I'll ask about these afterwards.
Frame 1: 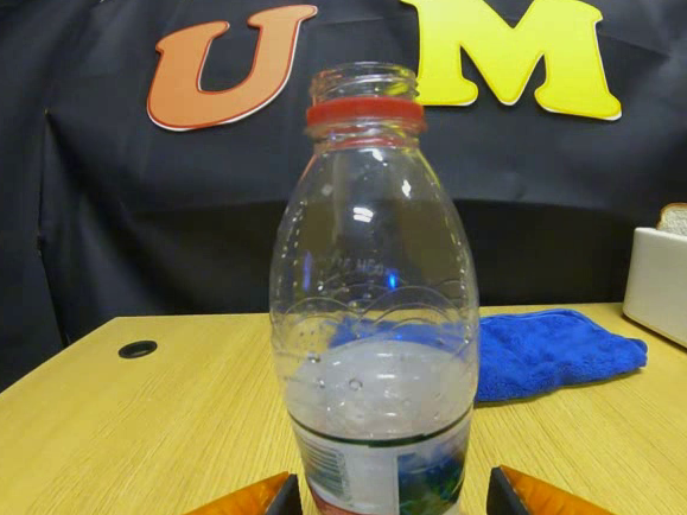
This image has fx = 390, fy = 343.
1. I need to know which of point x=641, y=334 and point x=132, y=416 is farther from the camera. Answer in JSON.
{"value": "point x=641, y=334"}
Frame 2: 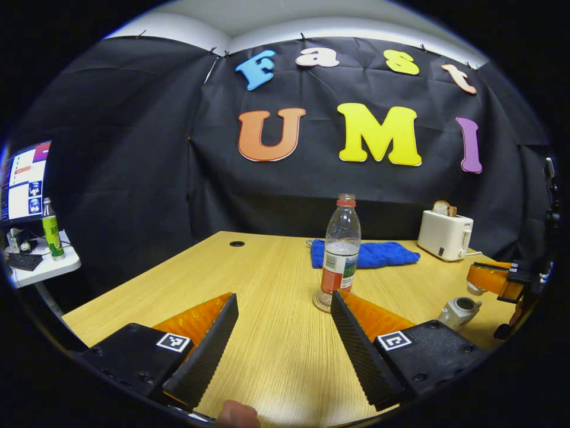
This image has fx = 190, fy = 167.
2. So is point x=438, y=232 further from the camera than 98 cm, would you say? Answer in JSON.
{"value": false}
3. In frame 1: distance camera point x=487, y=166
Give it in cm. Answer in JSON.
{"value_cm": 45.8}
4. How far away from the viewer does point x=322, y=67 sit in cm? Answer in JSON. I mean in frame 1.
{"value_cm": 48.9}
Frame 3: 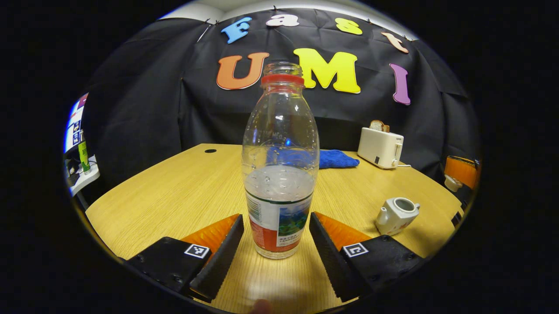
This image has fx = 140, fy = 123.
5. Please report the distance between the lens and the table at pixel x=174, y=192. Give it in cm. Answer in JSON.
{"value_cm": 23.3}
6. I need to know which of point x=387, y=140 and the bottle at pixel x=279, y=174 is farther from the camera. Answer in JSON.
{"value": "point x=387, y=140"}
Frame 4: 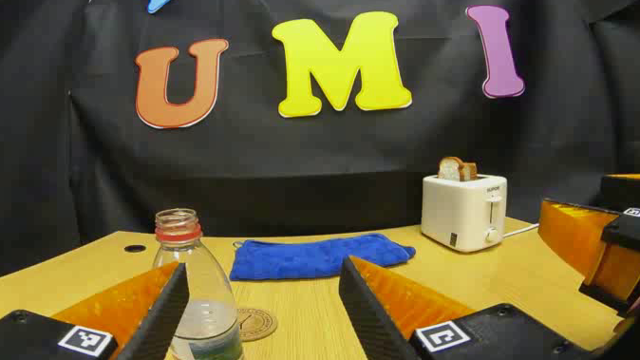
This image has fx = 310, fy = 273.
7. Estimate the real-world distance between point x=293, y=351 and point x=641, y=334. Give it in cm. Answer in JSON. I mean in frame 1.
{"value_cm": 47.4}
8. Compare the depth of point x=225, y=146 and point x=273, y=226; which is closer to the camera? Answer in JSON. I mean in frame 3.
{"value": "point x=273, y=226"}
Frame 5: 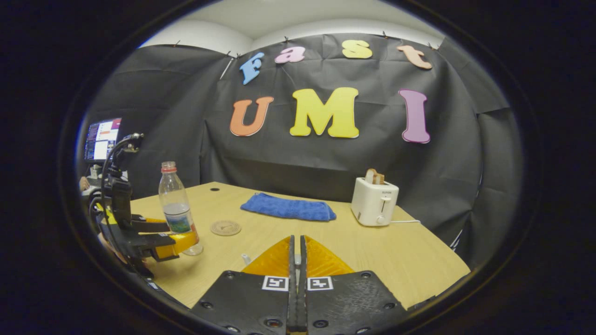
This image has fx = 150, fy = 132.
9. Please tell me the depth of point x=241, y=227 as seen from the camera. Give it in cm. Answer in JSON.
{"value_cm": 42.6}
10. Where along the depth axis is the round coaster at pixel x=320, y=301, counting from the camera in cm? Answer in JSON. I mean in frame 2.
{"value_cm": 29.2}
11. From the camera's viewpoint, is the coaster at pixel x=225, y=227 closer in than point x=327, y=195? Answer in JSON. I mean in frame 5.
{"value": true}
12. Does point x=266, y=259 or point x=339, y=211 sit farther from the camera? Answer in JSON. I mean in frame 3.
{"value": "point x=339, y=211"}
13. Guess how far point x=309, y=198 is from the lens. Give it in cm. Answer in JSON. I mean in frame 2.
{"value_cm": 68.2}
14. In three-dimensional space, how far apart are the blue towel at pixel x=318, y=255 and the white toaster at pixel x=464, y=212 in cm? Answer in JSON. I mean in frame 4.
{"value_cm": 27.8}
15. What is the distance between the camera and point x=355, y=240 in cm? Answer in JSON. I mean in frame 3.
{"value_cm": 7.8}
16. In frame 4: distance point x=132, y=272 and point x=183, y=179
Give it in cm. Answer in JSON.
{"value_cm": 31.9}
